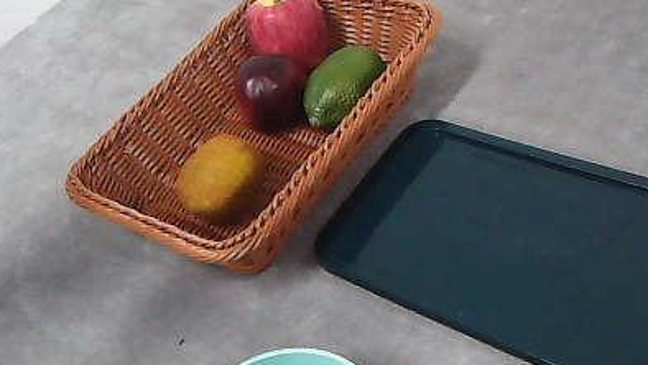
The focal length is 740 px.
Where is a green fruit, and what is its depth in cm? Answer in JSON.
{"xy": [342, 84], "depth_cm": 56.8}
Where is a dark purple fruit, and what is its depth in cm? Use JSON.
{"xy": [270, 87], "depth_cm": 58.3}
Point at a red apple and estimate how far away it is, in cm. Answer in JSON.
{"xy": [290, 23], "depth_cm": 61.2}
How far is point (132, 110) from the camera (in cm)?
59.4
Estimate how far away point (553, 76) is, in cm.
60.3
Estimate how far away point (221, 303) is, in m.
0.534
